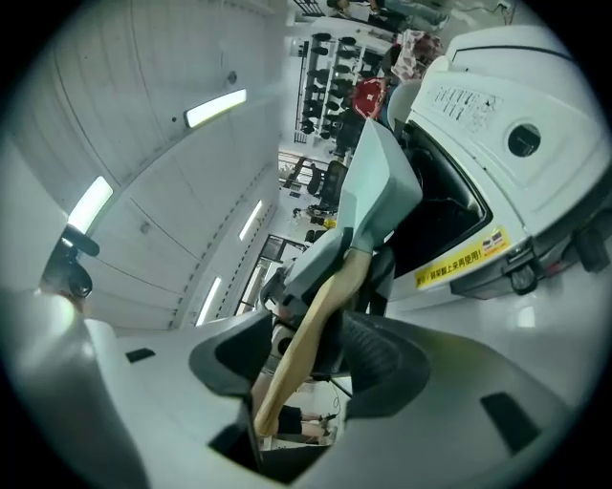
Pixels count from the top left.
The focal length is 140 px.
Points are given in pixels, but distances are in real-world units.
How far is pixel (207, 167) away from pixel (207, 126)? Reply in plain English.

Best guess: 64 centimeters.

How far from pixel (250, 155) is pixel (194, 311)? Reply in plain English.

Looks like 365 centimeters.

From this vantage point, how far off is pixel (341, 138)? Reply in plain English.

It's 163 centimeters away.

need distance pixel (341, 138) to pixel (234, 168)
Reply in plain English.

I get 215 centimeters.

